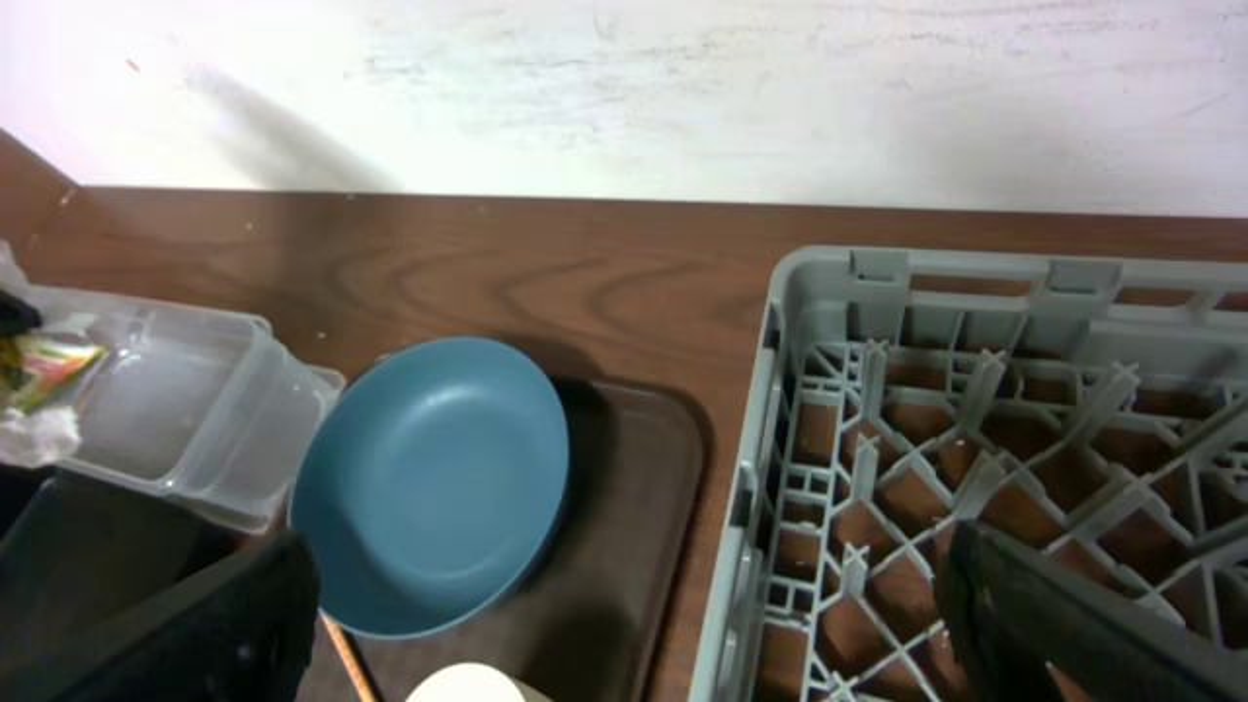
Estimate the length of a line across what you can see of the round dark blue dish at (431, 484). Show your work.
Actual size ≈ 19.0 cm
Edges: (386, 360), (480, 609)
Size in the image = √((480 − 386)² + (609 − 360)²) = 266 px
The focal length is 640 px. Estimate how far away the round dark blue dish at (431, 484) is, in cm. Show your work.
Depth = focal length × actual size ÷ size in the image = 640 × 19.0 ÷ 266 = 45.7 cm
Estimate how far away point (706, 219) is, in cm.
51.9
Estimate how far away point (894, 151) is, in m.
0.43
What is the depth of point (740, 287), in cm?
47.7
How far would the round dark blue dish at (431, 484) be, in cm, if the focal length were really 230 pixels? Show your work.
Depth = focal length × actual size ÷ size in the image = 230 × 19.0 ÷ 266 = 16.4 cm
